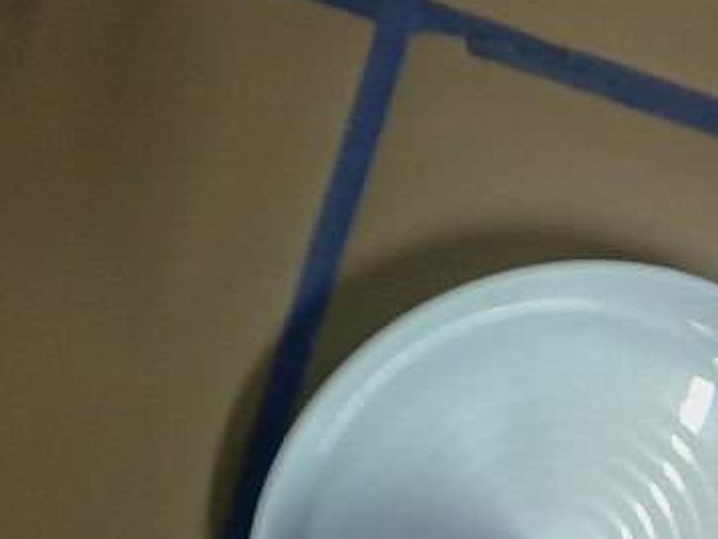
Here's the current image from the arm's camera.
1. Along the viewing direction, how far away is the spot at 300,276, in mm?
268 mm
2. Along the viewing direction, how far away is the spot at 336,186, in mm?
265 mm
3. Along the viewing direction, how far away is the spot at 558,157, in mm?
274 mm
